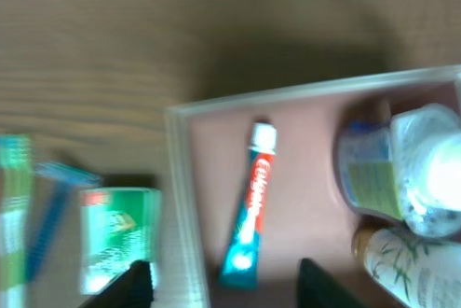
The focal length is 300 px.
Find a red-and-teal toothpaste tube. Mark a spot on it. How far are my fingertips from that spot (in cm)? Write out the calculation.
Where the fingertips would meet: at (213, 275), depth ≈ 9.5 cm
Red-and-teal toothpaste tube: at (237, 277), depth ≈ 27.3 cm
Forward = object depth − fingertip depth = 27.3 − 9.5 = 17.8 cm
Right of the fingertips ≈ 2.1 cm
Down from the fingertips ≈ 6.6 cm
Straight-line distance = √(forward² + right² + down²) = √(17.8² + 2.1² + 6.6²) = 19.1 cm
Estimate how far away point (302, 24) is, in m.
0.276
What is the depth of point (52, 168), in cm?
27.7
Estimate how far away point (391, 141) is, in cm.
18.5
